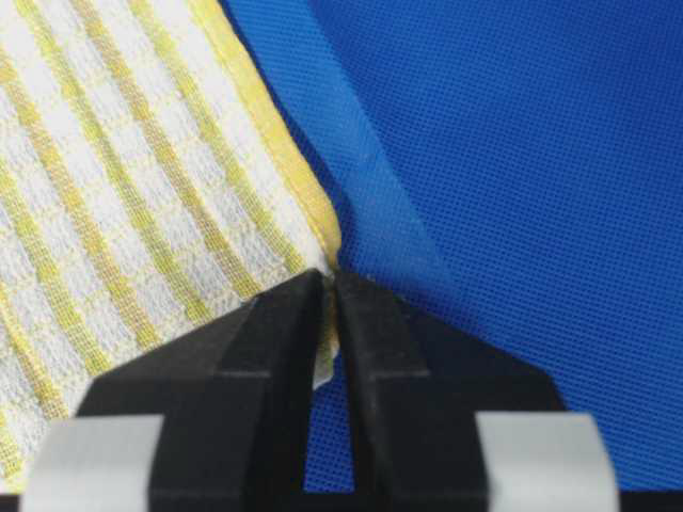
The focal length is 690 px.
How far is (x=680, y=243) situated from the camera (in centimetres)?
16.7
